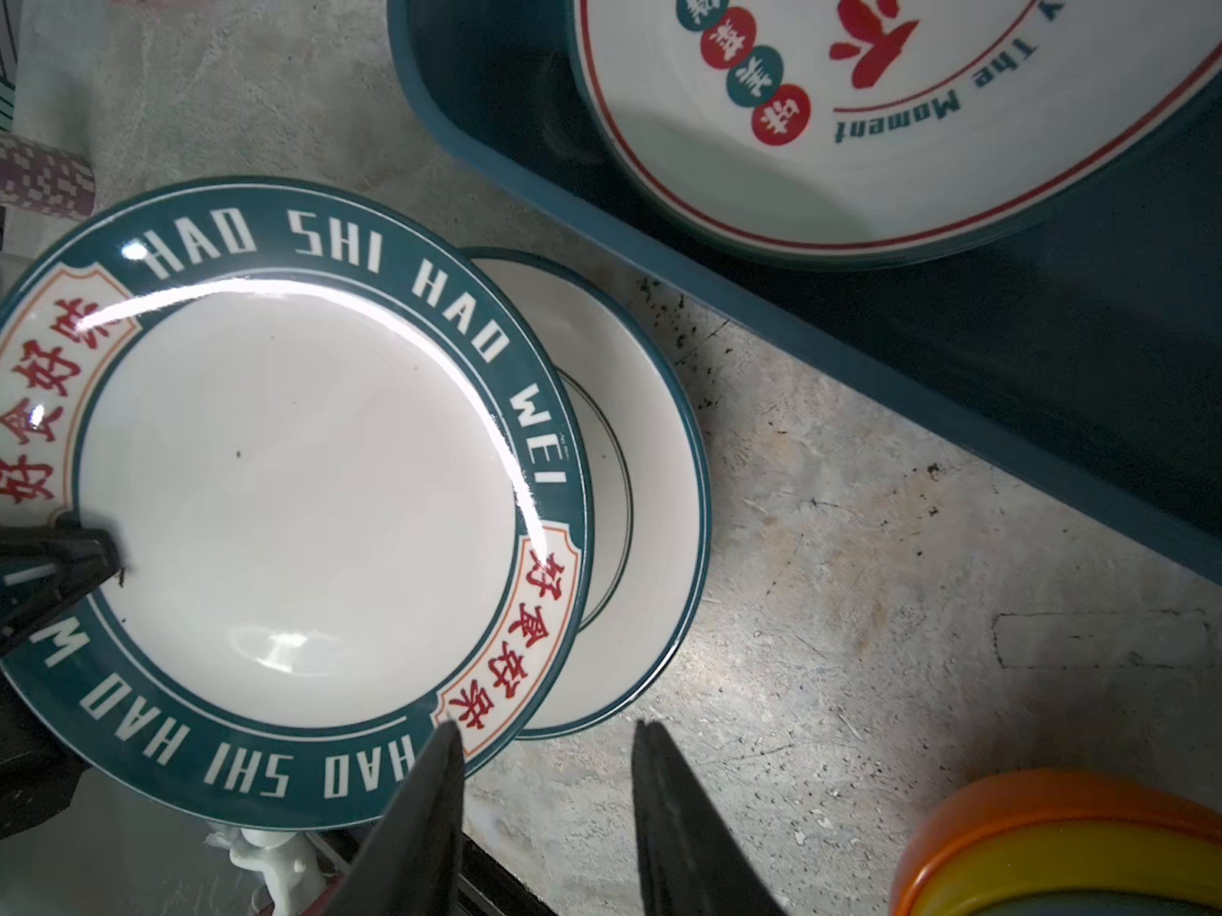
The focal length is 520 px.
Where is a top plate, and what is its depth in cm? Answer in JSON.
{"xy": [829, 129], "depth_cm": 17.0}
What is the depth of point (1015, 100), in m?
0.15
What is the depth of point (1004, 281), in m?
0.17
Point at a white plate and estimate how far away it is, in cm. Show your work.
Position in the image: (640, 433)
Opposite edges: (576, 275), (625, 706)
Apparent size = √((625 − 576)² + (706 − 275)²) = 434 px
Physical size ≈ 15.7 cm
Distance from the camera = focal length × physical size ÷ apparent size = 520 × 15.7 ÷ 434 = 18.8 cm
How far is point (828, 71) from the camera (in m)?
0.17
